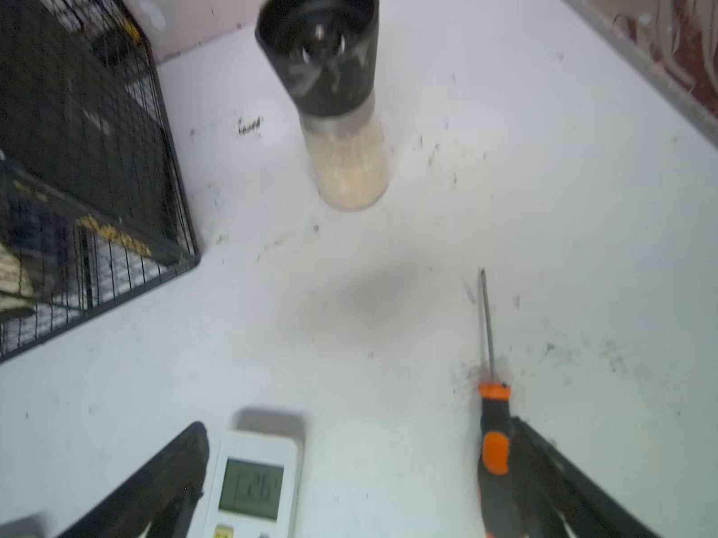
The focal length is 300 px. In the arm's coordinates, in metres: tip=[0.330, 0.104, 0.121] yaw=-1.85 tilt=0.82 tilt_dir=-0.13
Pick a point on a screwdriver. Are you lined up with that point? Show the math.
Screwdriver: pixel (494, 447)
Spot straight below the gripper: (382, 404)
Error right in the picture ≈ 0.065 m
Error up in the picture ≈ -0.020 m
Picture right, in the arm's axes = (cos(yaw), sin(yaw)) = (cos(-1.85), sin(-1.85)) = (-0.276, -0.961)
Picture up, in the arm's axes = (-sin(yaw), cos(yaw)) = (0.961, -0.276)
Move = error right · picture right + error up · picture up = 0.065 · (-0.276, -0.961) + (-0.020) · (0.961, -0.276) = (-0.037, -0.057) m
Target = tip + move = (0.330, 0.104) + (-0.037, -0.057) = (0.293, 0.047) m
Length of the move = √((-0.037)² + (-0.057)²) = 0.068 m
Lined up (within 0.02 m)? 0.068 ≥ 0.02, so no
